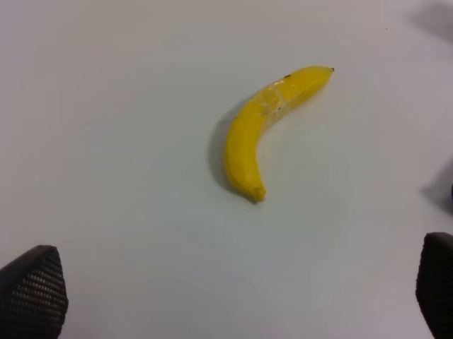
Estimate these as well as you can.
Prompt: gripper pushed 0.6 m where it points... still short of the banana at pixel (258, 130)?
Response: nope

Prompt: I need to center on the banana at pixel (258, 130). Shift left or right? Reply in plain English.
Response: Relative to the end effector, the banana at pixel (258, 130) falls on the right.

